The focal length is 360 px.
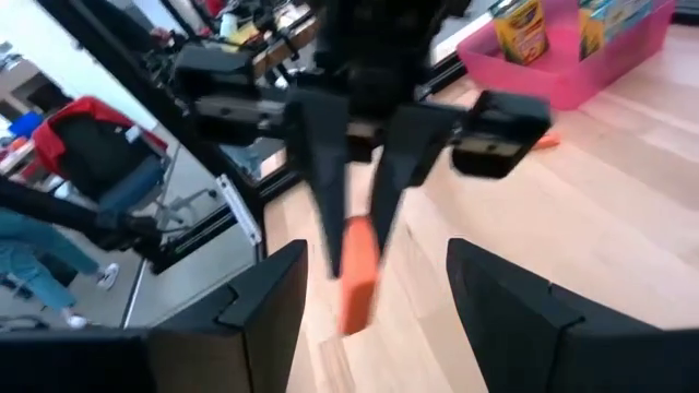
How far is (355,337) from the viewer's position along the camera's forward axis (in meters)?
0.420

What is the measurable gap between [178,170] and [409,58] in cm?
376.7

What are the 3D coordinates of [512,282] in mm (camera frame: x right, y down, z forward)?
(35, 19, 75)

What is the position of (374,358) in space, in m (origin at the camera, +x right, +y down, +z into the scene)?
(0.029, 0.181, 0.390)

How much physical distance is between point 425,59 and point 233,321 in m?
0.163

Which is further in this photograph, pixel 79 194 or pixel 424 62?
pixel 79 194

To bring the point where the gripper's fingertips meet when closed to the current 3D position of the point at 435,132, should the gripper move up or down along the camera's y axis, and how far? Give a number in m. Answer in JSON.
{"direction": "up", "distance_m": 0.047}

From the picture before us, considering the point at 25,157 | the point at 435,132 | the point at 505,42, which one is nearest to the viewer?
the point at 435,132

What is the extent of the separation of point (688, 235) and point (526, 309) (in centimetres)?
37.1

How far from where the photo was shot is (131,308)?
2.433m

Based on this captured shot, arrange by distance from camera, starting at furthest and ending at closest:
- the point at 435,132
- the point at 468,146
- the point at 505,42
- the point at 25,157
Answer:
1. the point at 25,157
2. the point at 505,42
3. the point at 468,146
4. the point at 435,132

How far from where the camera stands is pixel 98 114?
2.471 m

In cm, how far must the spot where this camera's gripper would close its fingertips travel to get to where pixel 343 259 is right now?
2.8

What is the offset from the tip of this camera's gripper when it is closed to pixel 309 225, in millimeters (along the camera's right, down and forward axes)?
(-76, 36, 510)

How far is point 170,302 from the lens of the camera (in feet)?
7.356

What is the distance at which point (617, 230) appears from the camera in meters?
0.351

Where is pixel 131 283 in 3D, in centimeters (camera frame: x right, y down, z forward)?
(-163.3, 67.7, 267.1)

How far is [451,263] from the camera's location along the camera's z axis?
0.342 ft

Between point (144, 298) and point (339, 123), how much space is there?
9.115 feet

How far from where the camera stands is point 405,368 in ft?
1.197

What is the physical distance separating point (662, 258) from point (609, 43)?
285mm

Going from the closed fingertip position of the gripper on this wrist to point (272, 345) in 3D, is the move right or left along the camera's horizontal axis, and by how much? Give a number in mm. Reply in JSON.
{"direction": "left", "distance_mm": 26}

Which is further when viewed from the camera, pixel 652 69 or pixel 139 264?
pixel 139 264

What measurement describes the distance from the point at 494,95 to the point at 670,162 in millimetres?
319

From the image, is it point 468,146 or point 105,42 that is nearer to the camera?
point 468,146

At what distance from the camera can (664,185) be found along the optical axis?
0.359 m

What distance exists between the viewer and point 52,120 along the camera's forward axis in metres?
2.343
